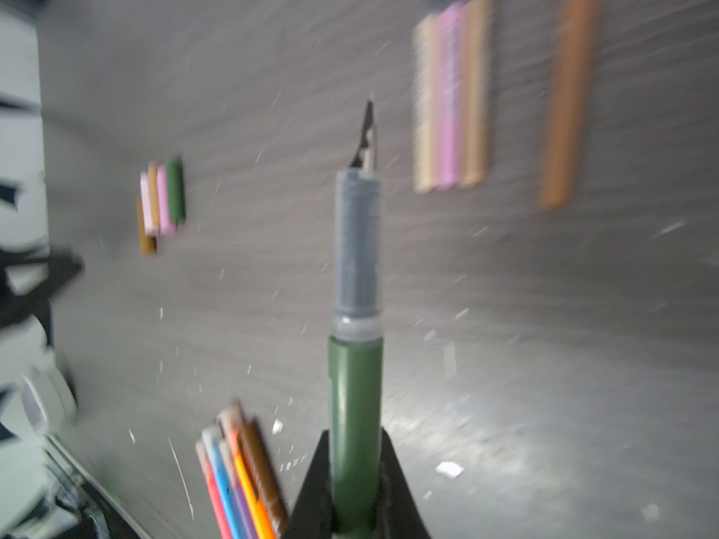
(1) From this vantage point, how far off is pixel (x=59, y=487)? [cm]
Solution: 54.8
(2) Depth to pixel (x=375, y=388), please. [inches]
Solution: 2.4
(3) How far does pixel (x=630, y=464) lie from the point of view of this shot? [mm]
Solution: 128
